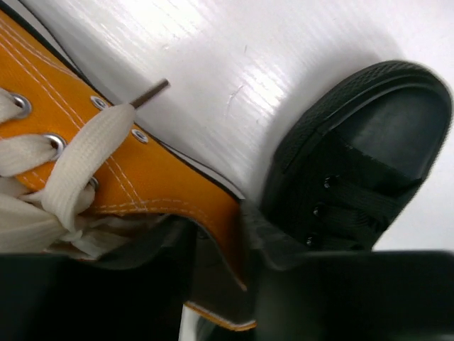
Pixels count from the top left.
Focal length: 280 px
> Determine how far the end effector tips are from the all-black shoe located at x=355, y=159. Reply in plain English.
It measures 73 mm.
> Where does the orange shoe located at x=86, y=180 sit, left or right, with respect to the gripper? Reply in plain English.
Easy: left.
